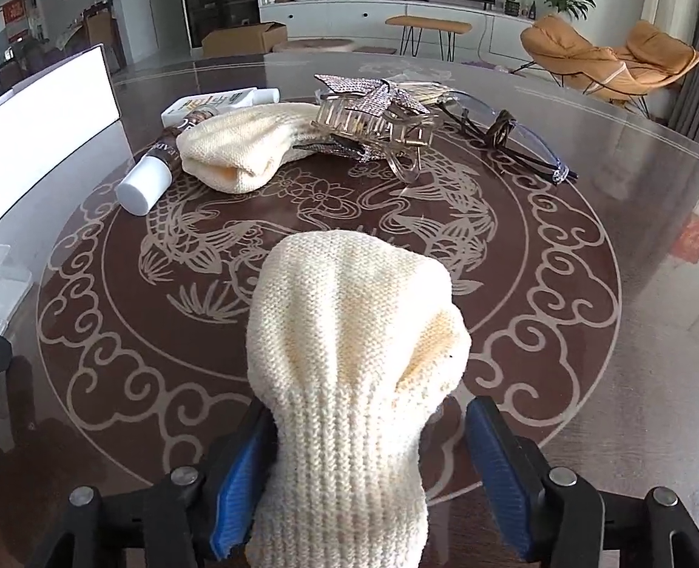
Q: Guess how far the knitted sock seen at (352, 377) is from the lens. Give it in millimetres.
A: 93 mm
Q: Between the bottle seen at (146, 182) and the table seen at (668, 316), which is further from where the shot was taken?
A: the bottle
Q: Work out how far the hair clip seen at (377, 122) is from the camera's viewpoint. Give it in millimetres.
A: 188 mm
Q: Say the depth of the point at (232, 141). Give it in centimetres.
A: 19.3 cm
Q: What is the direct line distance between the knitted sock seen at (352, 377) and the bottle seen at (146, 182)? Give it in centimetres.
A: 18.4 cm
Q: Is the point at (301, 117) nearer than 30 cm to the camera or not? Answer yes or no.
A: yes
